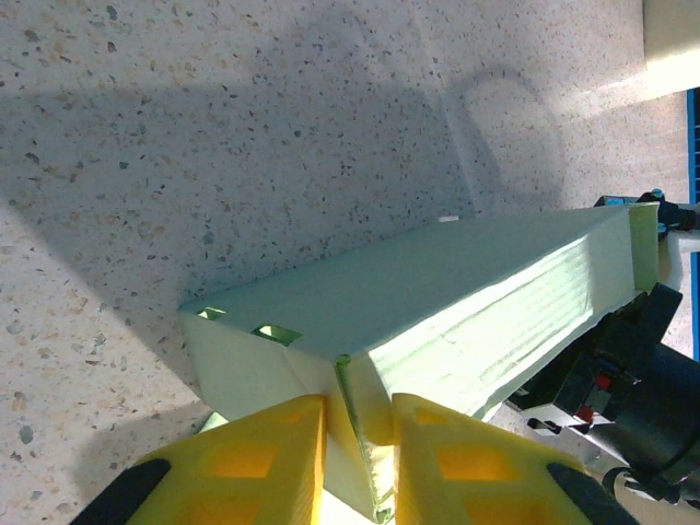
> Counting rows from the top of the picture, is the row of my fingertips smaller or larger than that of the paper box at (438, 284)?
larger
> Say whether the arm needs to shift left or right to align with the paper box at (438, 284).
right
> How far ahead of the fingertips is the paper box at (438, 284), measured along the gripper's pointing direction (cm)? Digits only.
3.8
